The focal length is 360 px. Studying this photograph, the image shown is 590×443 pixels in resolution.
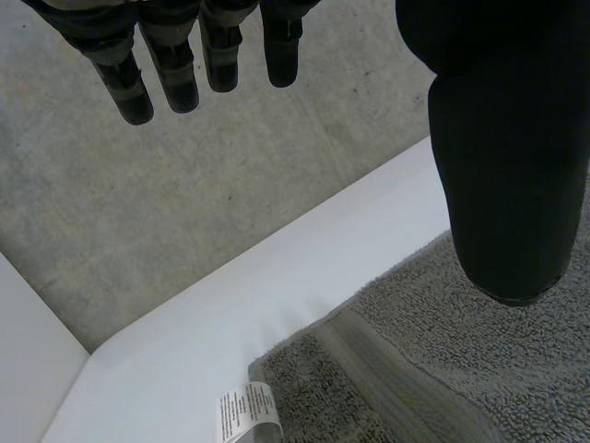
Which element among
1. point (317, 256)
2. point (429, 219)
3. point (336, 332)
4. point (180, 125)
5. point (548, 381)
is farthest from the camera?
point (180, 125)

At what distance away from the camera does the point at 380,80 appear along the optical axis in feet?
2.282

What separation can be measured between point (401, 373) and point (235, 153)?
0.507 m

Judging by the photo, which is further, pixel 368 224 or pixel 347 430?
pixel 368 224

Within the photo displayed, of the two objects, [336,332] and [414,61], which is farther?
[414,61]

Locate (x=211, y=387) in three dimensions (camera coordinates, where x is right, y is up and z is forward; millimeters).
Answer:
(-78, -151, 335)

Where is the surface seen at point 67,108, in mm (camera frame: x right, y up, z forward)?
(-368, 187, 578)

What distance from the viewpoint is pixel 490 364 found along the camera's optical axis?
0.209 m

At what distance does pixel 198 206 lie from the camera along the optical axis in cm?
65.2

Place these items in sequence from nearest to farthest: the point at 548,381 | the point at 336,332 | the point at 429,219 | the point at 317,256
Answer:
the point at 548,381 < the point at 336,332 < the point at 429,219 < the point at 317,256

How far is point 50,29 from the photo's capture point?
1.833 ft

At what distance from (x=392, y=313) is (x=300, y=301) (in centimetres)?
12.8

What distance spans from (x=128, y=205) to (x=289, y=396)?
1.577ft

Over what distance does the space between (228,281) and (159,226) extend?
0.561 feet

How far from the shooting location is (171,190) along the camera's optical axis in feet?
2.088

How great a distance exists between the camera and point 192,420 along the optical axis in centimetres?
30.5

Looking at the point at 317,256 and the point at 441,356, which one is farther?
the point at 317,256

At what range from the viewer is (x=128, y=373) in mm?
467

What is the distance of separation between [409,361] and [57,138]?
619 millimetres

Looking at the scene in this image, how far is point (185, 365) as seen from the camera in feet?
1.315

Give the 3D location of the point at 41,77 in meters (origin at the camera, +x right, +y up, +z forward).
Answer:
(-0.400, 0.230, 0.563)

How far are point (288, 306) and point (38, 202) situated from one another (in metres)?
0.474

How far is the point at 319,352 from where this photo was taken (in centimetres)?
30.0
